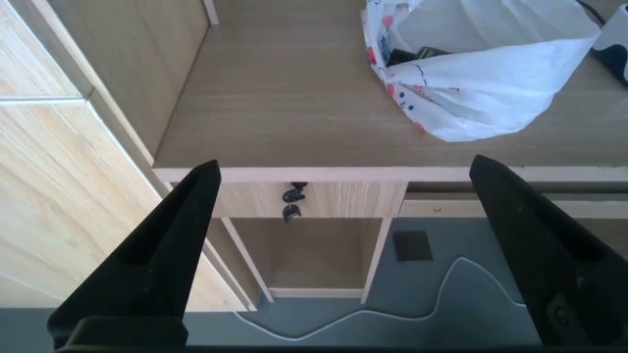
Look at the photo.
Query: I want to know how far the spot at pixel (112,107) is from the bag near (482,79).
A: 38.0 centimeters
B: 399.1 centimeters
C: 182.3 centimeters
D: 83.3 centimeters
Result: A
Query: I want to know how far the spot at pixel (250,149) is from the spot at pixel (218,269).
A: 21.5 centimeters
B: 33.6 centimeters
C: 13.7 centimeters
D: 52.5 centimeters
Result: B
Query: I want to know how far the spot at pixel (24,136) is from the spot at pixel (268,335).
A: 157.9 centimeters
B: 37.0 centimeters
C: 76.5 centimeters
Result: C
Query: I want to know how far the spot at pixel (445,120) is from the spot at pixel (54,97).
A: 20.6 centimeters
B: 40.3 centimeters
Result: B
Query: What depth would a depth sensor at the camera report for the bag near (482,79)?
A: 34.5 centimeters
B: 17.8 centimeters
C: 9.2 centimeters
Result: A
